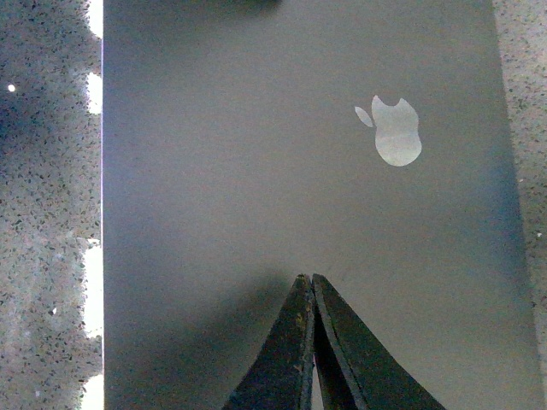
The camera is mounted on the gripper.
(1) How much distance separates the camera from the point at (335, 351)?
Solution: About 73 mm from the camera.
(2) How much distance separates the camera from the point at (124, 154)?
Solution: About 97 mm from the camera.
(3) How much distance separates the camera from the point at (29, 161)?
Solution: About 214 mm from the camera.
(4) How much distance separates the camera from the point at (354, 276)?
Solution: About 129 mm from the camera.
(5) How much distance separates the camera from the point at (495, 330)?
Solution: About 187 mm from the camera.
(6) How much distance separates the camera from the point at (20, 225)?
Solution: About 209 mm from the camera.
